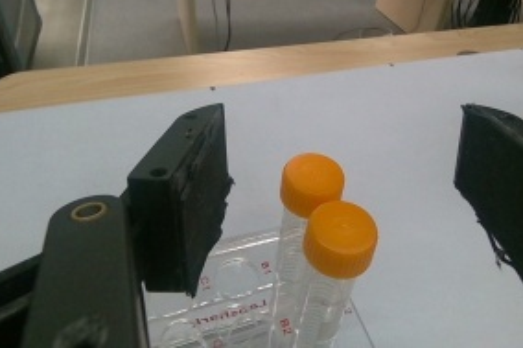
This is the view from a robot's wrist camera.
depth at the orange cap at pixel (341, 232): 113 mm
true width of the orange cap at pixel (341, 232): 20 mm
